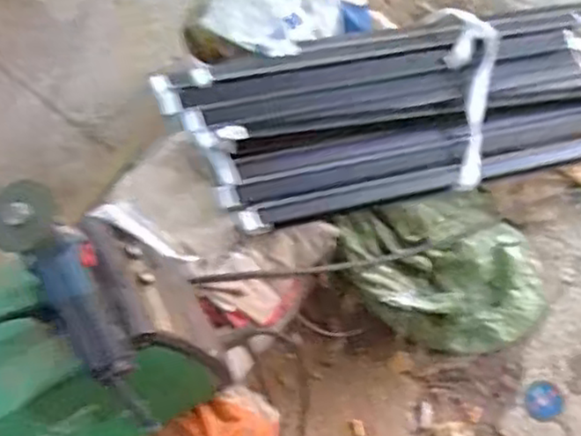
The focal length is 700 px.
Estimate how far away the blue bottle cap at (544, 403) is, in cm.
143.7
